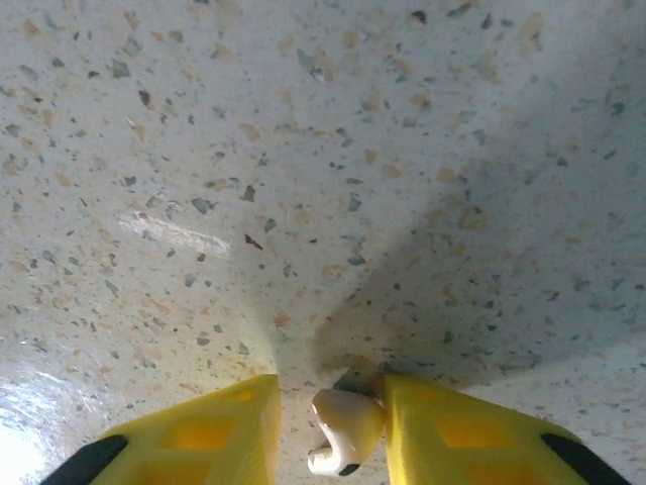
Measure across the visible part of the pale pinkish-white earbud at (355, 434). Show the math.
True span: about 1.3 cm
Edge pixels: (322, 432), (380, 436)
Span in the image = sqrt((380 - 322)^2 + (436 - 432)^2) = 58 px
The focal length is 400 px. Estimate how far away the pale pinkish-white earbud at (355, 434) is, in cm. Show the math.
Depth = focal length * true span / span in the image = 400 * 1.3 / 58 = 9.0 cm
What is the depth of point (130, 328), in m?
0.094
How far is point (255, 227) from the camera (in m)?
0.077
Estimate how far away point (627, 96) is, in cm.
5.9
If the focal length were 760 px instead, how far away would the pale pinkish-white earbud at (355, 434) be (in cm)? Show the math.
Depth = focal length * true span / span in the image = 760 * 1.3 / 58 = 17.0 cm
